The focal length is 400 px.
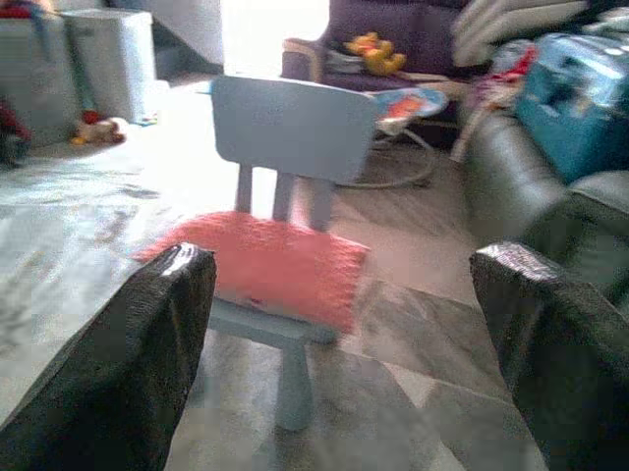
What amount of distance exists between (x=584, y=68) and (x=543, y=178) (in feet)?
0.879

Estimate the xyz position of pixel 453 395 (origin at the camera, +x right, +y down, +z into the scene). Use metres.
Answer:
(0.331, 0.395, 0.949)

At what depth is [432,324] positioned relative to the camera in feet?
3.722

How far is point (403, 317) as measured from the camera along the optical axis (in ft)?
3.769

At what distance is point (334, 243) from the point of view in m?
0.830

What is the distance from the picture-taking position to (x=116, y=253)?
1301mm

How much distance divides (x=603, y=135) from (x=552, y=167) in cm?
16.5

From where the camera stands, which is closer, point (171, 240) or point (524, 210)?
point (171, 240)

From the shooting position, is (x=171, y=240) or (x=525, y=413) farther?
(x=171, y=240)

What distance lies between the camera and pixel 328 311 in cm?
68.4

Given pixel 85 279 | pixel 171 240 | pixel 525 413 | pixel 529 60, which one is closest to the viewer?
pixel 525 413

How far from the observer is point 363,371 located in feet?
3.242

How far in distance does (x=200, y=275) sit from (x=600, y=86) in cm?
103.6

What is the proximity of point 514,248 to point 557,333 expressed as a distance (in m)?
0.027

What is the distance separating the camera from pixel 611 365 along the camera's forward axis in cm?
6.1

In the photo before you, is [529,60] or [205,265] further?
[529,60]

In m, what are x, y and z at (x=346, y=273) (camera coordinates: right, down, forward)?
(0.060, 0.082, 0.758)

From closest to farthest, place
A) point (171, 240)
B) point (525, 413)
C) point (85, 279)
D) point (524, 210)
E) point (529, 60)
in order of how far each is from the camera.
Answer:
point (525, 413) < point (171, 240) < point (524, 210) < point (85, 279) < point (529, 60)

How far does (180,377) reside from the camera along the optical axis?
77 millimetres

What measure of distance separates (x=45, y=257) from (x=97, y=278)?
0.217 metres

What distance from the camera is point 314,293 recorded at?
702 mm

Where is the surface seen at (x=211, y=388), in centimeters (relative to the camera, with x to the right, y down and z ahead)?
(-23.7, 36.5, 92.1)
